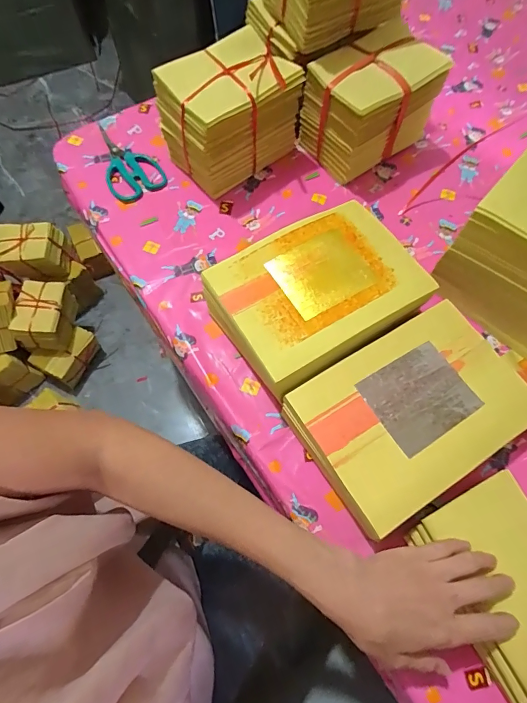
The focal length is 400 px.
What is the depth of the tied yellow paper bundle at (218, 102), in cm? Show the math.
Opposite edges: (165, 142), (304, 77)
Actual span ≈ 21.9 cm
Span in pixels = √((304 - 165)² + (142 - 77)²) = 153 px
Distance from the camera = focal length · actual span / span in pixels = 400 · 21.9 / 153 = 57.3 cm
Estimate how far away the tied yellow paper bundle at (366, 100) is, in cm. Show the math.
Opposite edges: (300, 146), (450, 57)
Actual span ≈ 25.5 cm
Span in pixels = √((450 - 300)² + (146 - 57)²) = 174 px
Distance from the camera = focal length · actual span / span in pixels = 400 · 25.5 / 174 = 58.6 cm
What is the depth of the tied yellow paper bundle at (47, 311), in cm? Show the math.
Opposite edges: (39, 281), (39, 350)
Actual span ≈ 20.2 cm
Span in pixels = 350 - 281 = 69 px
Distance from the camera = focal length · actual span / span in pixels = 400 · 20.2 / 69 = 117.1 cm
